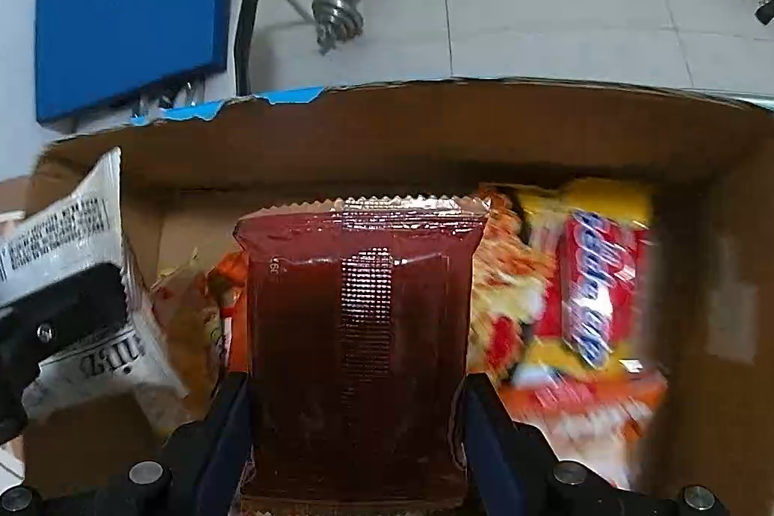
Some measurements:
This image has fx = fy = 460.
In terms of the image's left and right, which way does the box near x=722, y=166 go to reach the dark red packet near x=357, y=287? Answer in JSON.
Answer: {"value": "left"}
Quick one: the dark red packet narrower than 34 mm? Answer in JSON.
Answer: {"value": false}
For moving the box near x=722, y=166 to the dark red packet, state the direction in the image: up or down. Answer in JSON.
Answer: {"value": "down"}
